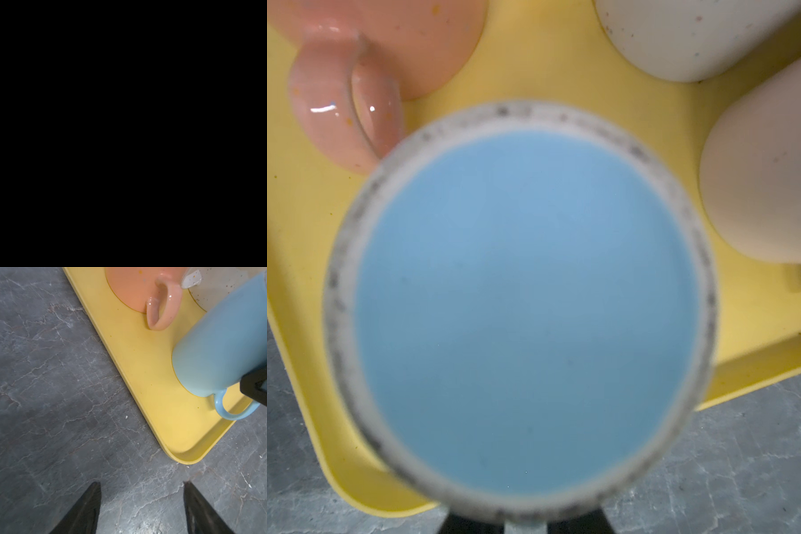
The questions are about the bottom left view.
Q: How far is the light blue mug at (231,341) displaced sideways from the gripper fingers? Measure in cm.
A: 8.0 centimetres right
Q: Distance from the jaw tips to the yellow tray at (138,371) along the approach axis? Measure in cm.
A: ~10.6 centimetres
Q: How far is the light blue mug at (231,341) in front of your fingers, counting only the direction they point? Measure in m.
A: ~0.078 metres
